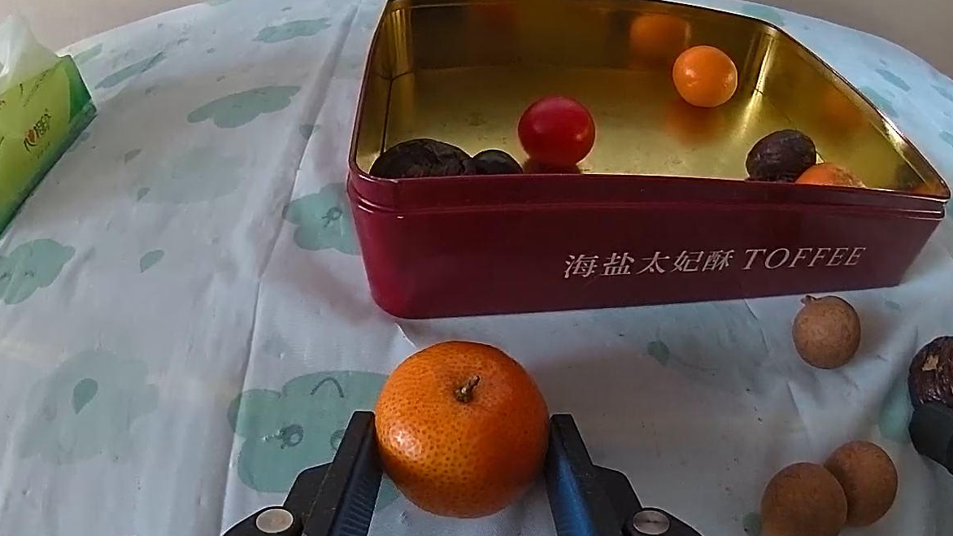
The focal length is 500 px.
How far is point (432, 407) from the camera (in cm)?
10.2
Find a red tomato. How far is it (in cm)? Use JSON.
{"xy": [554, 132], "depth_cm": 18.8}
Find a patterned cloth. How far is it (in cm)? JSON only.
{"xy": [171, 337], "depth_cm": 15.1}
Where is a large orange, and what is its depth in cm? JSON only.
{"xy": [459, 414], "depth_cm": 10.0}
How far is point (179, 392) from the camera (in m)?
0.14
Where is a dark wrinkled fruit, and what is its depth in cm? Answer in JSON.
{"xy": [781, 154], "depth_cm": 17.5}
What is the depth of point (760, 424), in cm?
12.7
